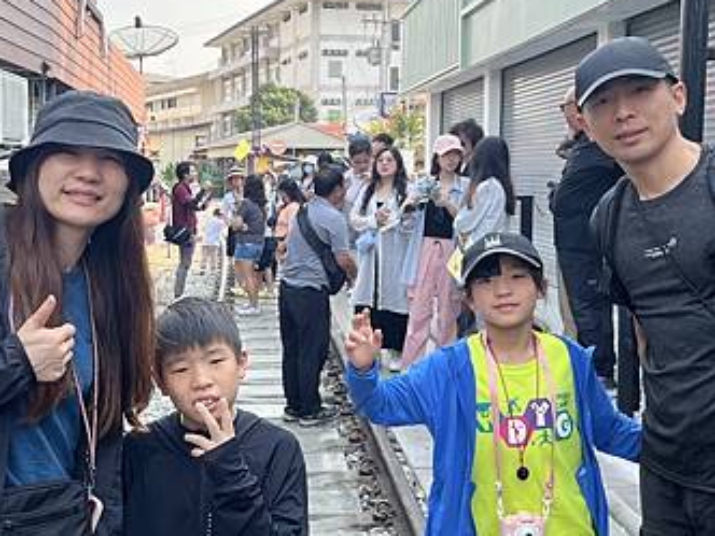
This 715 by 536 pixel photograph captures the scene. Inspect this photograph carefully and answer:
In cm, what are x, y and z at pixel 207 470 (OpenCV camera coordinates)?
(-32, 43, 203)

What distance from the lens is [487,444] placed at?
9.25 feet

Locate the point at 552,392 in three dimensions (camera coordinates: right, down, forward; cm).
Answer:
(56, 36, 283)

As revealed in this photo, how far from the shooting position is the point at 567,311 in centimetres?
657

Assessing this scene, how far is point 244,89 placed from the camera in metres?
71.1

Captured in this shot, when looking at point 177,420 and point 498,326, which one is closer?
point 177,420

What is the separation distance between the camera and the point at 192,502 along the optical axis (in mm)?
2241

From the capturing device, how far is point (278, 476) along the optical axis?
2259 mm

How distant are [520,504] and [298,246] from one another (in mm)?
4408

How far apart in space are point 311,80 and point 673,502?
60269 mm

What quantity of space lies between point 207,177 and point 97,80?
32.6m

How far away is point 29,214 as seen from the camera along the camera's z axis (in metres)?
1.98

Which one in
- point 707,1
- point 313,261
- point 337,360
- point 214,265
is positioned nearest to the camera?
point 707,1

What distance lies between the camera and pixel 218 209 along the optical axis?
60.0ft

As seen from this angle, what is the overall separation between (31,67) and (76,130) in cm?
1104

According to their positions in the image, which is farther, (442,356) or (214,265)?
(214,265)

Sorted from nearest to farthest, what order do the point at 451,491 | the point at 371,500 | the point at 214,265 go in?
the point at 451,491 < the point at 371,500 < the point at 214,265

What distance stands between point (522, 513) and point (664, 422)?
528 mm

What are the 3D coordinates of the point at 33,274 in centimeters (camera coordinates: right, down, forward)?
(-67, 1, 192)

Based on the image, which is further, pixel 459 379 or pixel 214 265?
pixel 214 265

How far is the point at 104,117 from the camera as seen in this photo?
79.9 inches

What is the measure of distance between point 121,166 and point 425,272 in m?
4.97

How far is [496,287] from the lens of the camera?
2.85 metres
